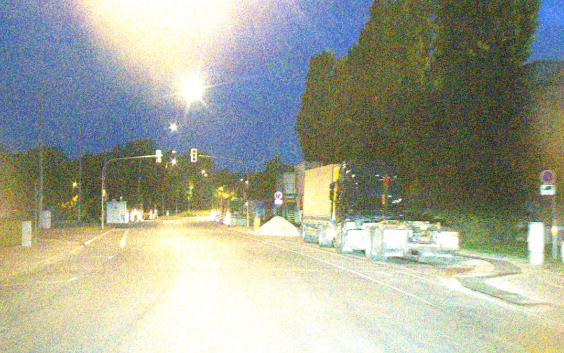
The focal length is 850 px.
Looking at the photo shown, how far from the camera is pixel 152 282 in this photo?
2076 cm

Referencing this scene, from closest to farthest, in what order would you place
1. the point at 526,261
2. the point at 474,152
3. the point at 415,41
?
the point at 526,261
the point at 474,152
the point at 415,41

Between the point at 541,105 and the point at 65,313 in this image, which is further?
the point at 541,105

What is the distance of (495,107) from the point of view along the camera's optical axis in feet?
135

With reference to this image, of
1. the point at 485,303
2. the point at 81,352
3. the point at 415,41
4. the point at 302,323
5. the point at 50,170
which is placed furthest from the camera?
the point at 50,170

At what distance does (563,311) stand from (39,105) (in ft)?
199

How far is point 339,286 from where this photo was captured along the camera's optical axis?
19.2 meters

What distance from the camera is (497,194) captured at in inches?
1399

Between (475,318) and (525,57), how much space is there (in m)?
28.8

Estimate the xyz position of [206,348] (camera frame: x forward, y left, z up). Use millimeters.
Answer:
(10011, 893, -1931)

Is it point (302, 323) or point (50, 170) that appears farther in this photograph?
point (50, 170)

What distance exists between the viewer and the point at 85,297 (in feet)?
58.6

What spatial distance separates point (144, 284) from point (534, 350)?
12.5 metres

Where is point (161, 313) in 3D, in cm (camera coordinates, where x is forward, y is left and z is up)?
(1399, 198, -215)

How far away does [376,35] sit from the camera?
58418mm

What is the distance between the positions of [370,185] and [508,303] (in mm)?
18696

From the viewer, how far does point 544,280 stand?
19.6 metres

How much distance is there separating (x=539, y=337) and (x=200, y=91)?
36.7m

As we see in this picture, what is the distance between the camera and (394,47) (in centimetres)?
4907

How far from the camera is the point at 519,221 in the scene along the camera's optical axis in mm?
37591

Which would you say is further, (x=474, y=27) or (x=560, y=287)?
(x=474, y=27)

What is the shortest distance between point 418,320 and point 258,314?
8.28 ft

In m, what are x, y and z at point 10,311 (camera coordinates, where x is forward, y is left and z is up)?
(15.71, 4.97, -2.37)
